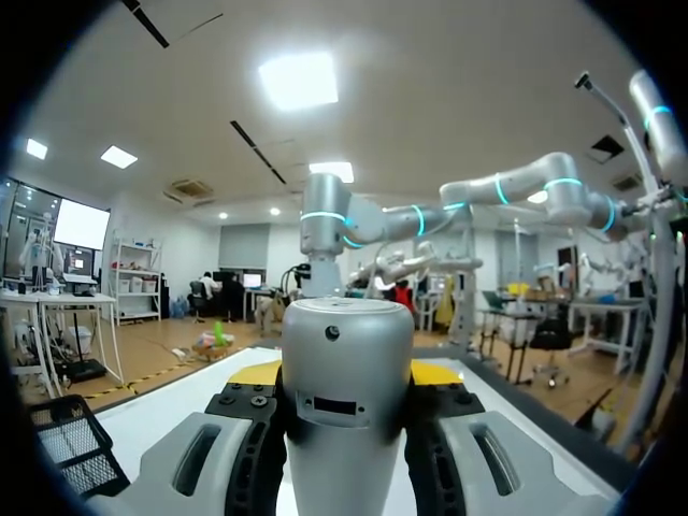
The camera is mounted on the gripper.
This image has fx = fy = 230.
Prompt: What is the distance between the camera and pixel (246,187) in feet? Digits only.
Response: 11.8

Prompt: What is the distance between the camera and pixel (175,267) in feet? Digits only.
Response: 13.2

Prompt: What is the distance between the camera and pixel (318,415) in feet? Digits only.
Response: 0.2

Prompt: What is the distance between the camera and pixel (339,152) in feet? Digits only.
Response: 8.8

Prompt: What is the distance between the camera and pixel (533,277) in feet? Digits only.
Response: 12.2

Prompt: What is the distance between the camera and pixel (498,137) in feet? Digits only.
Response: 6.3

